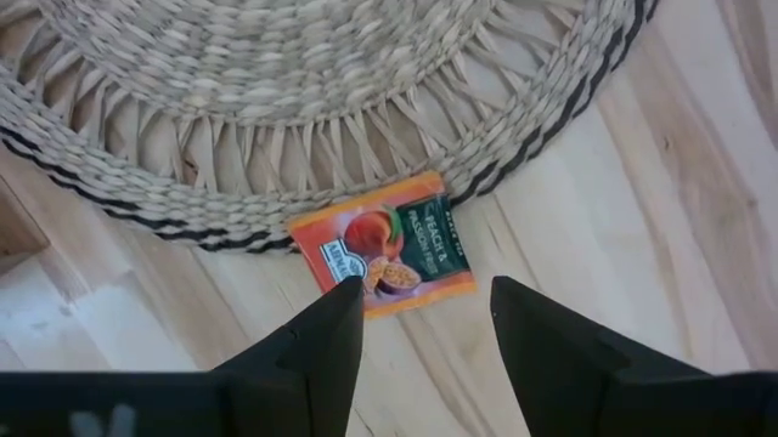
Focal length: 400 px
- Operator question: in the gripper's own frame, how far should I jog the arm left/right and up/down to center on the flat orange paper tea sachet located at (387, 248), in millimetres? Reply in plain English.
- It's 12 mm left and 22 mm down.
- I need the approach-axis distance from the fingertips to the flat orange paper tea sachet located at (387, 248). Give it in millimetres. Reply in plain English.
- Still 75 mm.
